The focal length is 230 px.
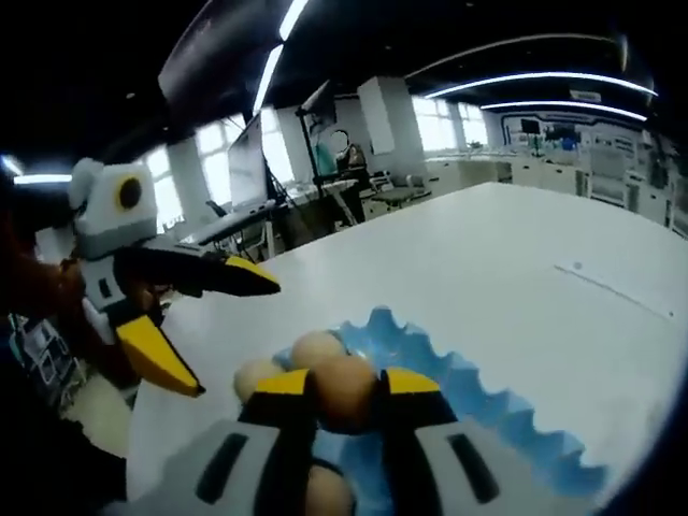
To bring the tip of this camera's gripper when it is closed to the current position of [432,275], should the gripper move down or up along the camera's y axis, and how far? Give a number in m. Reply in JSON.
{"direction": "up", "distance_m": 0.043}

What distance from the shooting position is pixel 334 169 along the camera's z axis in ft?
5.440

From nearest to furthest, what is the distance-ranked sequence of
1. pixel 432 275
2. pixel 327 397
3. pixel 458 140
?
pixel 327 397 < pixel 432 275 < pixel 458 140

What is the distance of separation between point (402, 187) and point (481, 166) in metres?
1.321

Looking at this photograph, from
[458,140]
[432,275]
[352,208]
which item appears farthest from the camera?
[458,140]

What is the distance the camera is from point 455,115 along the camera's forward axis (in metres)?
4.552

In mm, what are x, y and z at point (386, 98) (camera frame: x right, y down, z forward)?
(715, -3062, 3243)

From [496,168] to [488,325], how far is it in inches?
135.70

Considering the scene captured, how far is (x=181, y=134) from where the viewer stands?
296.5 centimetres

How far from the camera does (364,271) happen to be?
340 millimetres

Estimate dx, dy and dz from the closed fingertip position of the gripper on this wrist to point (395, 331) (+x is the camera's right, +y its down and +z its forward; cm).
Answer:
(2.9, -0.1, 5.3)

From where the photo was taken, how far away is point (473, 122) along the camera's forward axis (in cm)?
474.7

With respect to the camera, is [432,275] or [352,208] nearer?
[432,275]

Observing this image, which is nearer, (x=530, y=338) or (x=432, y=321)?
(x=530, y=338)

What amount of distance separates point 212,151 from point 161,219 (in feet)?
5.439

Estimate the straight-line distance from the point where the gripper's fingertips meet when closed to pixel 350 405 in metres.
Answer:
0.034

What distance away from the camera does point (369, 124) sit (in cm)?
383.6

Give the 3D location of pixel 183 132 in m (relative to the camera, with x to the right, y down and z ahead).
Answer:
(-3.207, -2.612, 2.956)

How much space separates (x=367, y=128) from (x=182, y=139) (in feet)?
12.837

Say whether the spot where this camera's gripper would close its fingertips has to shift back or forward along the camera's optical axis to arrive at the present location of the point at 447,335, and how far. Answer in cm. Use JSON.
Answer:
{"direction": "forward", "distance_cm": 5.9}

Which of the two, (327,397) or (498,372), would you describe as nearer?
(327,397)

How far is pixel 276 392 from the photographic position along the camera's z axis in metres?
0.078

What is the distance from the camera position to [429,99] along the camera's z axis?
13.899ft

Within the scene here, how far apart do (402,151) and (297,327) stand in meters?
4.177

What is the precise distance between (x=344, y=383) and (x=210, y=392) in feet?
0.552

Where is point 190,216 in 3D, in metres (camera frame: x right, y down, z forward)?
(-2.986, -0.947, 3.490)

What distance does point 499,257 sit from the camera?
0.278m
